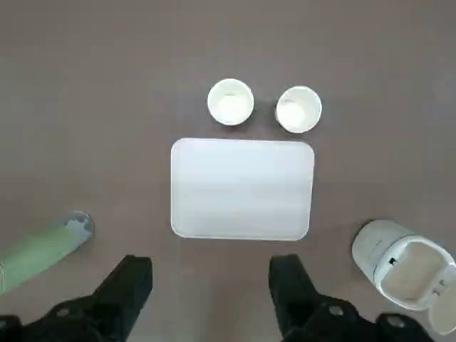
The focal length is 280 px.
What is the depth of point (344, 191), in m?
0.609
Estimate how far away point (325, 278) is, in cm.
63.6
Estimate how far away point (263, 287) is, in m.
0.637
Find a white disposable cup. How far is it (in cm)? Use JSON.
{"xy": [230, 97], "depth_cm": 54.1}
